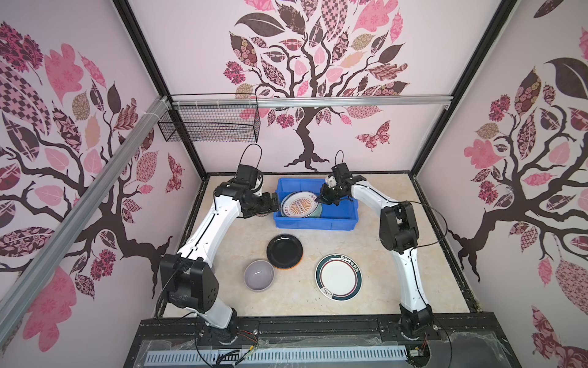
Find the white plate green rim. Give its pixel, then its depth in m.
(338, 277), 0.869 m
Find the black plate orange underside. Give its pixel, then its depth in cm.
(284, 251), 92.9 cm
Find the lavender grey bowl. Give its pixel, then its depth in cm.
(259, 275), 86.9 cm
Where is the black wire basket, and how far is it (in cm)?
(182, 123), 99.1 cm
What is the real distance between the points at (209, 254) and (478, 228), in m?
0.947
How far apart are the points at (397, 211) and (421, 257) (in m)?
0.406
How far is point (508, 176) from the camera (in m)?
0.717
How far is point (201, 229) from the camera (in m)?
0.491
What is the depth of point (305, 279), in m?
0.876
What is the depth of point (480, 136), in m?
0.828
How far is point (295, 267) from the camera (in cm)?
89.9
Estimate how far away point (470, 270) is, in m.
0.887
